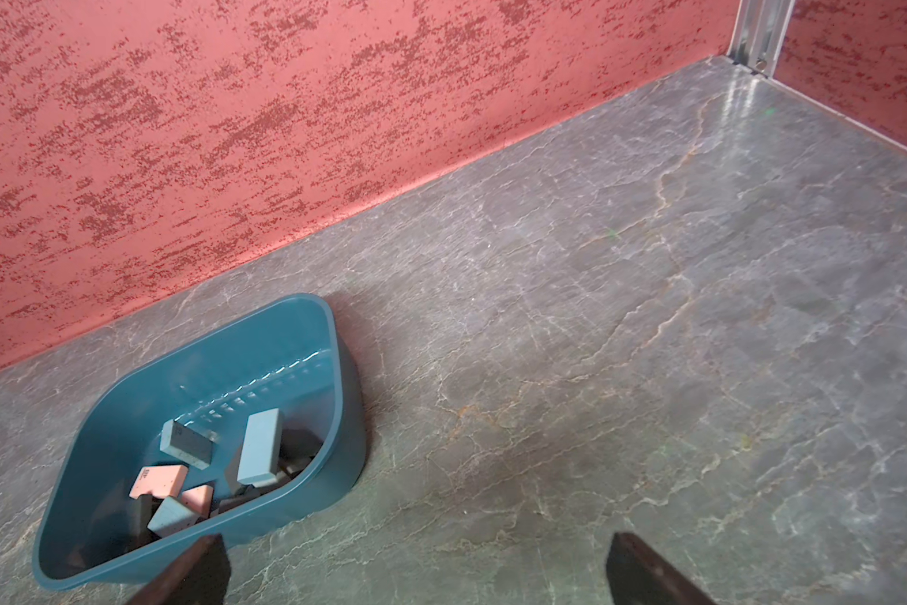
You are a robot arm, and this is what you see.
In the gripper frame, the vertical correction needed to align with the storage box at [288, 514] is 12 cm down.
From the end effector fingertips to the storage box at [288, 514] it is 19 cm.
